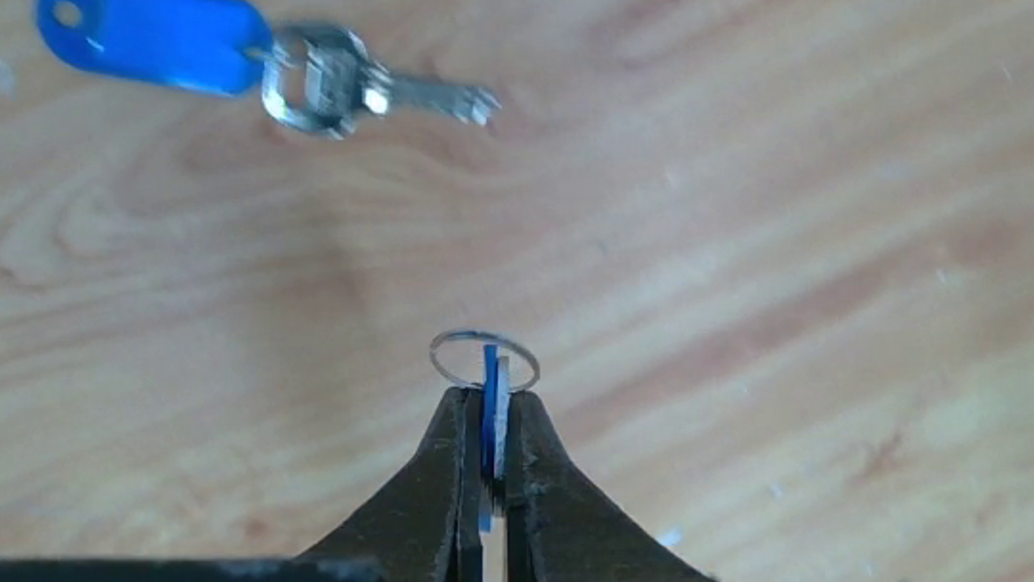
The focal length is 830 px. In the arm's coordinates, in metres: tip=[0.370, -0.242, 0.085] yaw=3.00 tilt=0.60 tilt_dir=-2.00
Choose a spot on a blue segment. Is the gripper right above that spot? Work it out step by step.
Blue segment: pixel (156, 31)
Going straight down, the gripper lands at: (441, 290)
Error right in the image ≈ -0.063 m
Error up in the image ≈ 0.064 m
Image right, in the arm's axes = (cos(yaw), sin(yaw)) = (cos(3.00), sin(3.00)) = (-0.990, 0.141)
Image up, in the arm's axes = (-sin(yaw), cos(yaw)) = (-0.141, -0.990)
Move = error right × image right + error up × image up = -0.063 × (-0.990, 0.141) + 0.064 × (-0.141, -0.990) = (0.053, -0.072) m
Goal = tip + move = (0.370, -0.242) + (0.053, -0.072) = (0.423, -0.314) m
Distance to move = √(0.053² + (-0.072)²) = 0.089 m
Lined up (within 0.02 m)? 0.089 ≥ 0.02, so no
